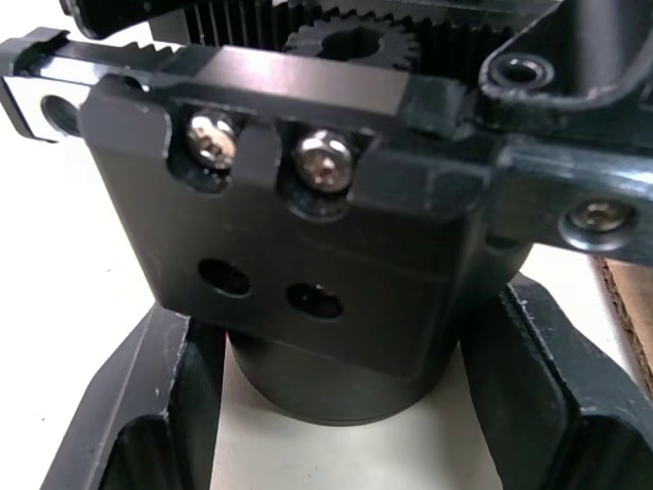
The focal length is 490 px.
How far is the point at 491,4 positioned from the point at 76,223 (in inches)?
3.95

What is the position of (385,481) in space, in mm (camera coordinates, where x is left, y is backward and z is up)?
(-10, -82, -40)

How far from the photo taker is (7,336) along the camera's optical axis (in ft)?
0.314

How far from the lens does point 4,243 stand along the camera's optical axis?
111 millimetres

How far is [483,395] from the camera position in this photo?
0.074 m

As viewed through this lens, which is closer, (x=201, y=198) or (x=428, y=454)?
(x=201, y=198)

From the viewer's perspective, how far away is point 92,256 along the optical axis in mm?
108

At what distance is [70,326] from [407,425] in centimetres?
7.0

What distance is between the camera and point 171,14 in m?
0.066

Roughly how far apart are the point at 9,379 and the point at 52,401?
1.1 centimetres

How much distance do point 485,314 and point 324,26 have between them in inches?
1.86

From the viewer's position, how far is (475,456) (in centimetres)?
8.5

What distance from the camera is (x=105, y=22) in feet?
0.187

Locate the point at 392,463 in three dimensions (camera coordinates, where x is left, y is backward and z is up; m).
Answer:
(-0.011, -0.084, -0.037)

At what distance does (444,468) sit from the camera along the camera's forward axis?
3.28 inches

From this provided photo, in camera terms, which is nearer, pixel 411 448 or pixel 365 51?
pixel 365 51

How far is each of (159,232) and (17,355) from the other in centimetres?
6.5

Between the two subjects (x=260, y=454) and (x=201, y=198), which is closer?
(x=201, y=198)

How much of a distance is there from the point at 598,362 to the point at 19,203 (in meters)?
0.129

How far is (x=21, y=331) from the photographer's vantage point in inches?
3.79

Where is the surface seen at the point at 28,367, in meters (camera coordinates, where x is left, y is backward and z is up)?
(0.058, -0.091, -0.024)
